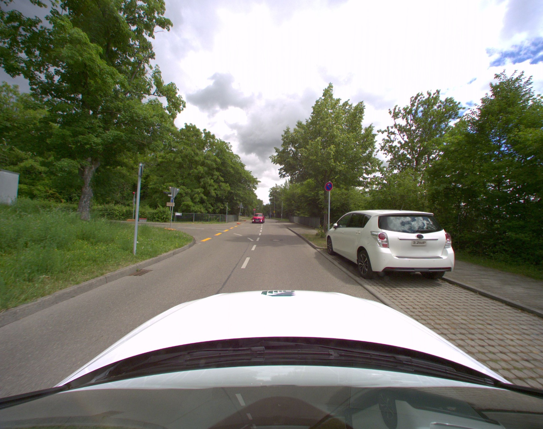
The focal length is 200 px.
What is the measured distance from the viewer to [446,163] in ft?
25.8

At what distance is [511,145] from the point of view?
21.3ft

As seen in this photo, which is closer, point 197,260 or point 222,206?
point 197,260

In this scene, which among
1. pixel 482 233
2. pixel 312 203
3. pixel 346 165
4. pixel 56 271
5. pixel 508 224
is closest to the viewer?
pixel 56 271

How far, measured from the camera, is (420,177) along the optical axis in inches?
417

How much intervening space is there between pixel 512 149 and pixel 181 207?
26.3 m

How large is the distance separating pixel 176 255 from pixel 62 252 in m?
3.52

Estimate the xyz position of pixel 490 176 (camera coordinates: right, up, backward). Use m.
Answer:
(6.64, 1.13, -6.26)

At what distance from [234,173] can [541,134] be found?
28949 millimetres

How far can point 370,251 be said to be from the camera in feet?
14.8

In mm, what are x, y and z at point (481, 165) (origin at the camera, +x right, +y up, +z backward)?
(6611, 1512, -6525)

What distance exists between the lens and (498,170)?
243 inches

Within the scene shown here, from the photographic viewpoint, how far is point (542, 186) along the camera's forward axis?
6.09 m

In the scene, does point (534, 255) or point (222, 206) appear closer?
point (534, 255)

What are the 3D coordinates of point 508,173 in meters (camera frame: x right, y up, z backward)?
(6.88, 1.16, -6.01)

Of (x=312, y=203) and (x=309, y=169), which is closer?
(x=309, y=169)

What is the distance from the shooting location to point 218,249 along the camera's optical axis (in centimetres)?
871

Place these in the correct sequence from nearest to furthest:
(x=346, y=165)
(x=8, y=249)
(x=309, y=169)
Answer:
(x=8, y=249) → (x=346, y=165) → (x=309, y=169)

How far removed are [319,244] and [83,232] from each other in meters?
8.64

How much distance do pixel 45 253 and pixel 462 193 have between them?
13249 millimetres

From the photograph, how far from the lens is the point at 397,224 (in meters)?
4.40

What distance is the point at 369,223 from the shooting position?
4.79m

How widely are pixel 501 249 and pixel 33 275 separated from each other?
1195cm
